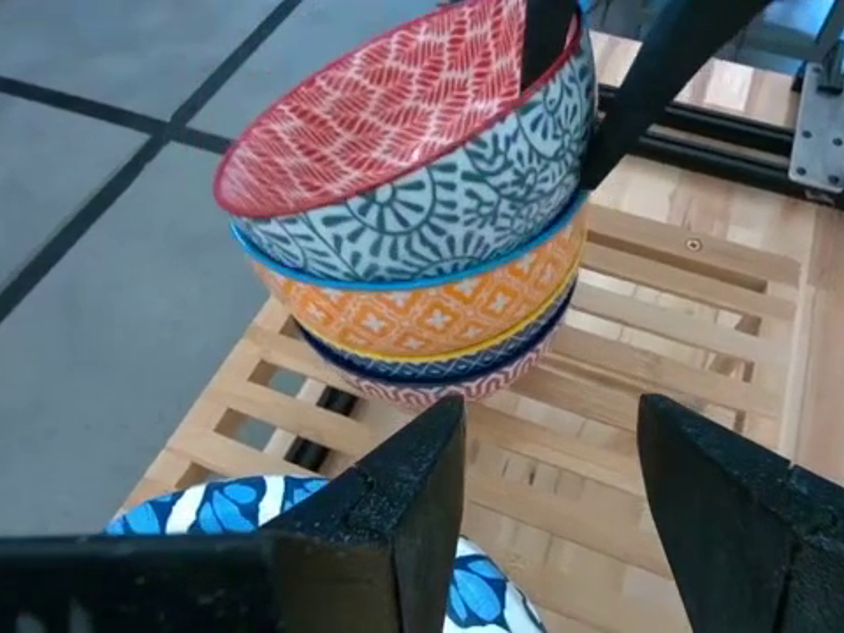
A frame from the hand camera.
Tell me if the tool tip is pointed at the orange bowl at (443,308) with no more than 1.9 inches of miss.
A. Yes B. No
A. Yes
